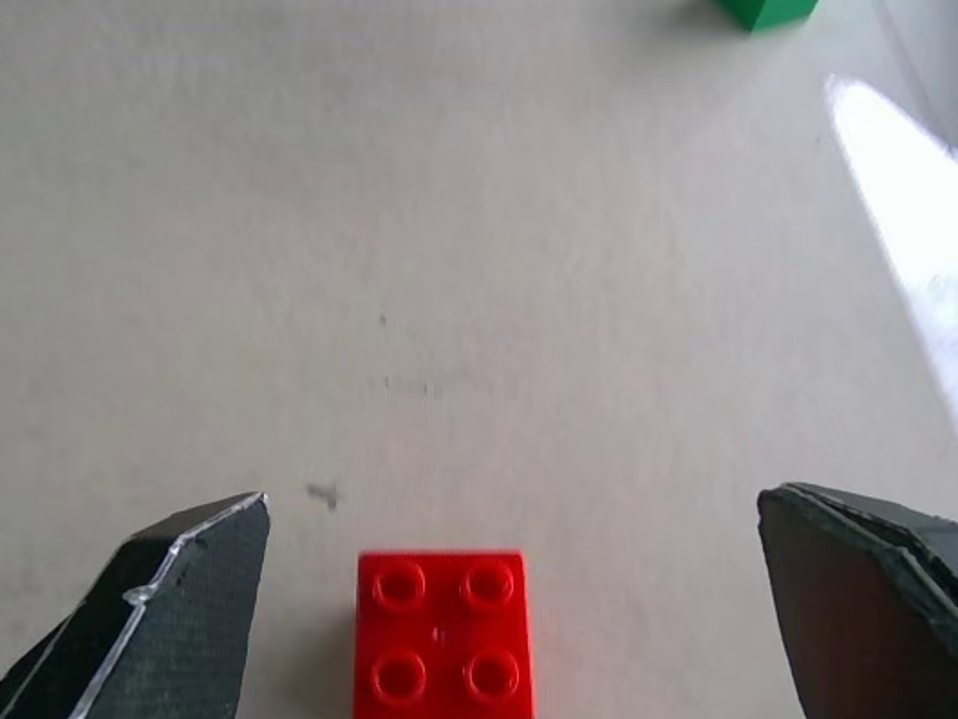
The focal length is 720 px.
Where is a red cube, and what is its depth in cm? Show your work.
Location: (443, 636)
Opposite edges: (357, 646), (529, 643)
Size in the image = √((529 − 357)² + (646 − 643)²) = 172 px
Physical size ≈ 2.8 cm
Depth = focal length × physical size / size in the image = 720 × 2.8 / 172 = 11.7 cm
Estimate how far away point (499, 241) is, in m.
0.188
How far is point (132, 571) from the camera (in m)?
0.071
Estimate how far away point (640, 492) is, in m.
0.160
